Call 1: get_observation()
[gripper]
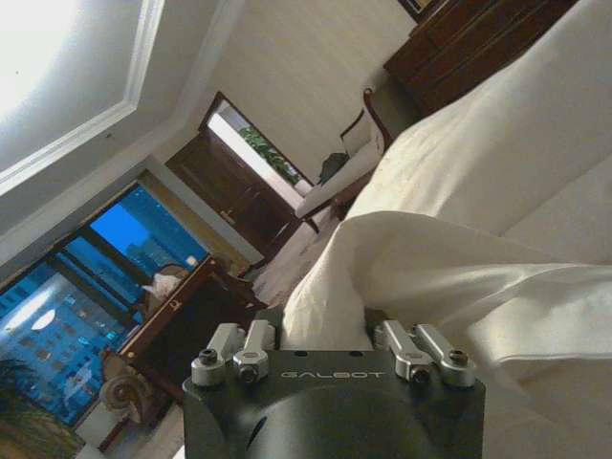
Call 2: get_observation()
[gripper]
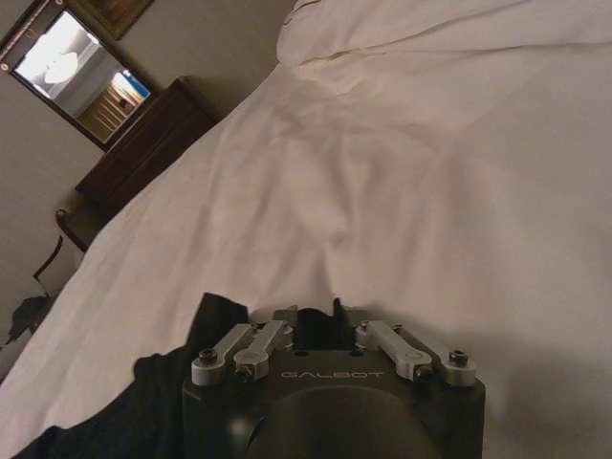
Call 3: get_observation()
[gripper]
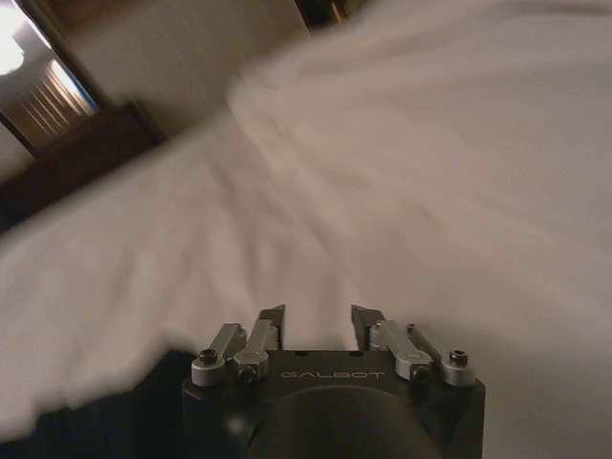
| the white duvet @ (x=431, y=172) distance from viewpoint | 0.3 m |
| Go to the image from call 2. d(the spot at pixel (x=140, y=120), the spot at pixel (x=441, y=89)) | 2.7 m |
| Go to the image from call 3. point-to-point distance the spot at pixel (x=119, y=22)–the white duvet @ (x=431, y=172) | 3.3 m |
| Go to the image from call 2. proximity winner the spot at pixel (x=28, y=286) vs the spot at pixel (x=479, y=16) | The spot at pixel (x=479, y=16) |
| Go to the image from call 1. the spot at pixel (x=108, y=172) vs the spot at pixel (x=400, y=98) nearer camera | The spot at pixel (x=400, y=98) |
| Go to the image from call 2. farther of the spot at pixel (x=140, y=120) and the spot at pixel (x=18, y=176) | The spot at pixel (x=18, y=176) |
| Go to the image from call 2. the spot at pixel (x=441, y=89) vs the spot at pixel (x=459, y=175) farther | The spot at pixel (x=441, y=89) |
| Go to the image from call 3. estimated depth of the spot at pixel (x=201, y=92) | 3.1 m |
